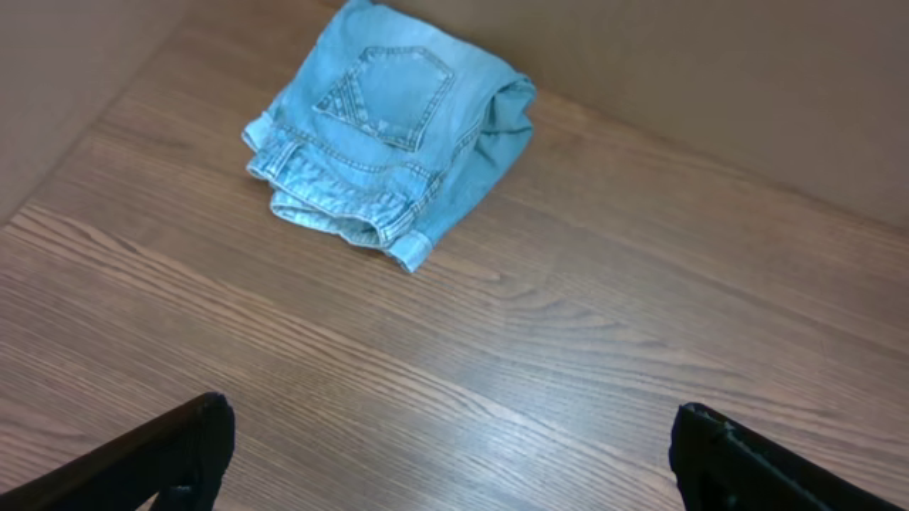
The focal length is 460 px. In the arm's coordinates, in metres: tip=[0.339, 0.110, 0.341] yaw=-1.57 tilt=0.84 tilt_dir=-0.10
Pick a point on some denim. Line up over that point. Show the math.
Denim: at (389, 136)
Going straight down, the gripper lands at: (408, 434)
Gap right in the picture ≈ -0.033 m
Gap up in the picture ≈ 0.291 m
Picture right, in the arm's axes = (cos(yaw), sin(yaw)) = (cos(-1.57), sin(-1.57)) = (0.001, -1.000)
Picture up, in the arm's axes = (-sin(yaw), cos(yaw)) = (1.000, 0.001)
Move = gap right * picture right + gap up * picture up = -0.033 * (0.001, -1.000) + 0.291 * (1.000, 0.001) = (0.291, 0.033) m
Goal = tip + move = (0.339, 0.110) + (0.291, 0.033) = (0.630, 0.143) m
Length of the move = sqrt(0.291^2 + 0.033^2) = 0.293 m
Already lined up (within 0.02 m)? 0.293 >= 0.02, so no
